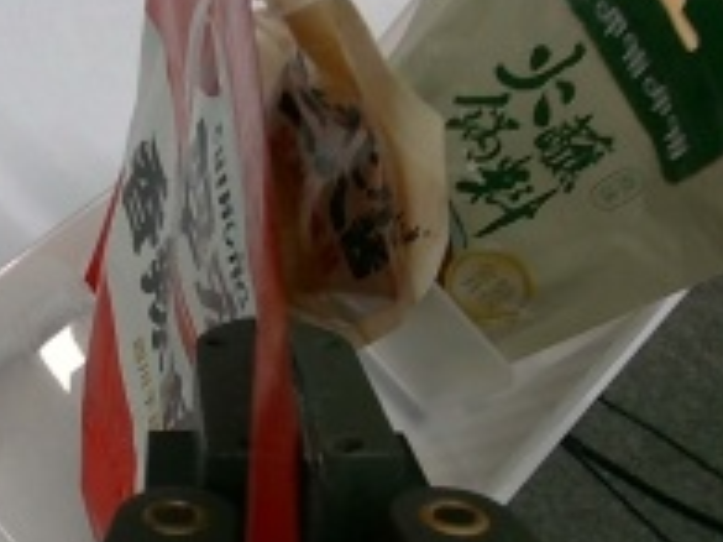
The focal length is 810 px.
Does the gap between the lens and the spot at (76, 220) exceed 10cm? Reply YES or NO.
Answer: YES
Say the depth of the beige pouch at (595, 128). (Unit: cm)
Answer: Depth: 25.6cm.
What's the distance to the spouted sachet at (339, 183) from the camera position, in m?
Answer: Looks like 0.219m.
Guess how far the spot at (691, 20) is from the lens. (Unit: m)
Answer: 0.210m or so.
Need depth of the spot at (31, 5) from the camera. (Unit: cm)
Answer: Its depth is about 33.0cm.
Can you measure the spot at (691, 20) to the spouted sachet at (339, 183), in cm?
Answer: The distance is about 8.8cm.
